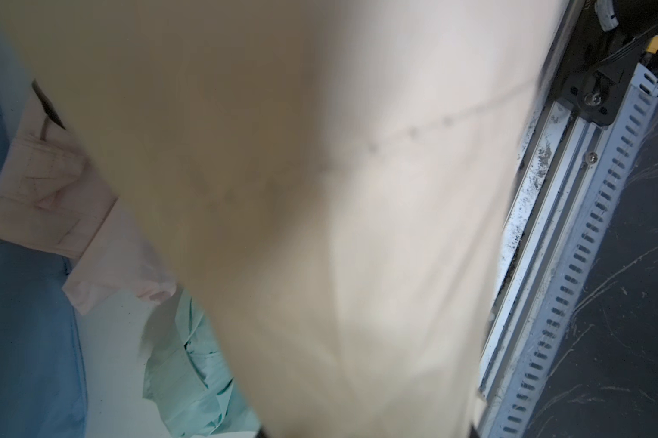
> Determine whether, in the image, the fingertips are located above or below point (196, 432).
The fingertips appear above point (196, 432) in the image.
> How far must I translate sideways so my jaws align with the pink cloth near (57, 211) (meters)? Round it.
0.17 meters left, more or less.
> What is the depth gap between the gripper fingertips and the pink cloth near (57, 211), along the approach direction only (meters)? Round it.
The pink cloth near (57, 211) is 0.08 meters ahead.
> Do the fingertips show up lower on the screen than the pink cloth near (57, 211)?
Yes.
